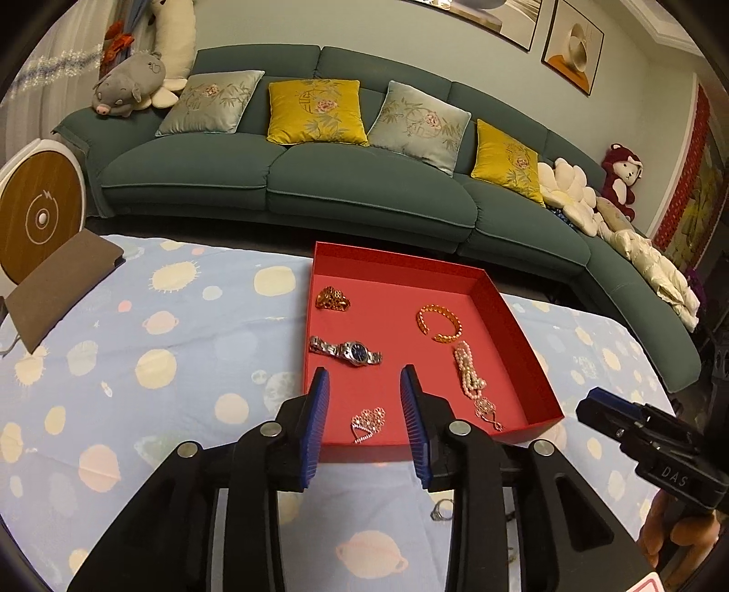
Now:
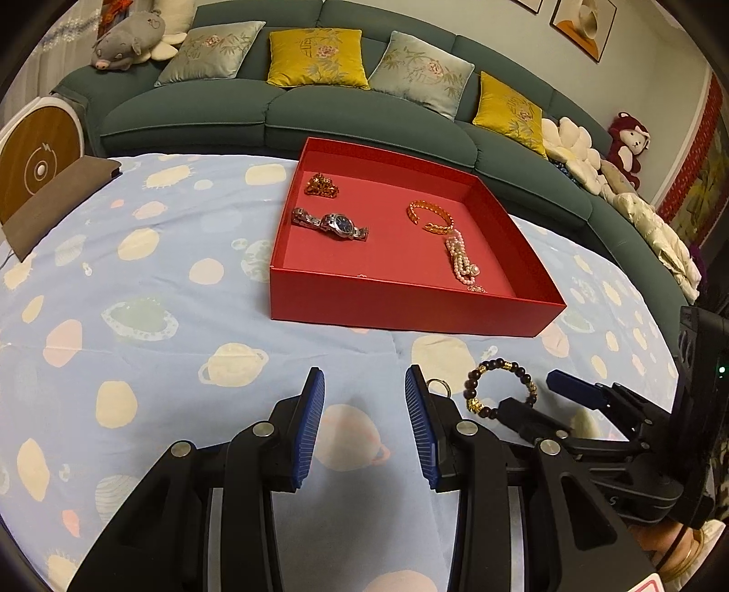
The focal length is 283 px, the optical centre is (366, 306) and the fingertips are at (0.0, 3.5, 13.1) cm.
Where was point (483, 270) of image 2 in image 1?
[489, 378]
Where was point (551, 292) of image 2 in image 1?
[551, 403]
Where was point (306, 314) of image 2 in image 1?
[332, 459]
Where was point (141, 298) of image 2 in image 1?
[171, 434]
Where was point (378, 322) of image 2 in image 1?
[396, 459]
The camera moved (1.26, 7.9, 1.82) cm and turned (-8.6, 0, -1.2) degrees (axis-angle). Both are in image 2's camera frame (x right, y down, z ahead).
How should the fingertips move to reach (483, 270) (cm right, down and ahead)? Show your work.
In image 1: (489, 378)
Lens distortion: too large to triangulate
Estimated depth ≈ 28.5 cm
Right of the camera ≈ 12.7 cm
Down from the camera ≈ -3.9 cm
Offset = (right, down, depth) − fingertips = (12.7, -3.9, 28.5) − (0.0, 3.5, 13.1) = (12.7, -7.4, 15.4) cm
If I closed now, would that point be between the fingertips? no
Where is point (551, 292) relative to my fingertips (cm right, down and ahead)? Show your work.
In image 1: (551, 403)
Lens distortion: too large to triangulate
Estimated depth ≈ 22.3 cm
Right of the camera ≈ 17.3 cm
Down from the camera ≈ -1.3 cm
Offset = (right, down, depth) − fingertips = (17.3, -1.3, 22.3) − (0.0, 3.5, 13.1) = (17.3, -4.8, 9.2) cm
If I closed now, would that point be between the fingertips? no
